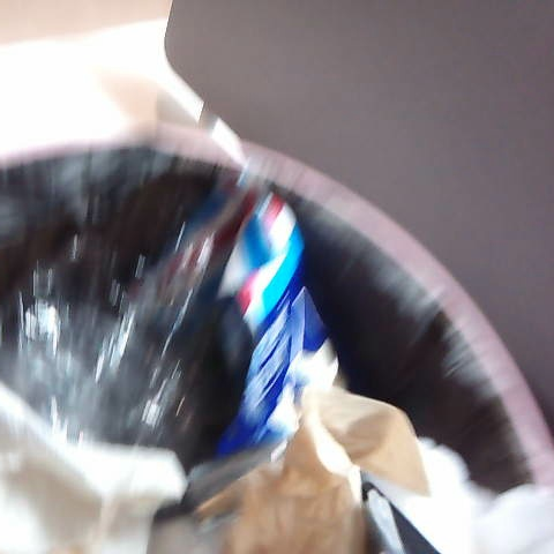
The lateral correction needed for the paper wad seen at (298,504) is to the right.
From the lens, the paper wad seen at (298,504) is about 8.9 cm away.
